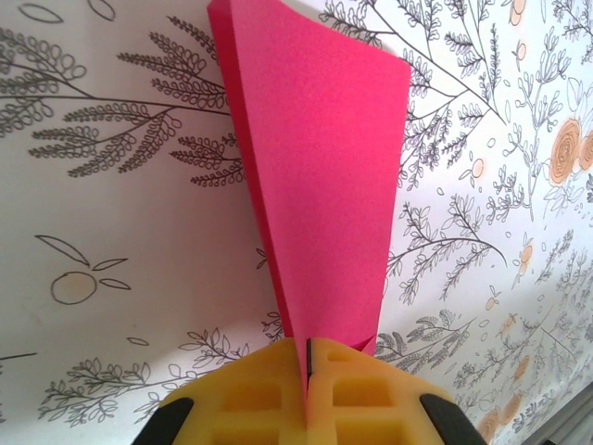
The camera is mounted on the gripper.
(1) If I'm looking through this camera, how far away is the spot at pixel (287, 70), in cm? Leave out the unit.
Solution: 9.2
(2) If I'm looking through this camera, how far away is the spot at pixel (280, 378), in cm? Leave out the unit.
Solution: 7.0
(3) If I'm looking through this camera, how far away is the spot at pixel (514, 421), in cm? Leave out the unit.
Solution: 29.8
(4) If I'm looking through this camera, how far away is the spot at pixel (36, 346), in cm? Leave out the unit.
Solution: 7.8
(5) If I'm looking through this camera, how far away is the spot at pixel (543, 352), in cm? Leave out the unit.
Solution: 29.5
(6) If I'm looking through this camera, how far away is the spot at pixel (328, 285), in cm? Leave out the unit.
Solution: 11.9
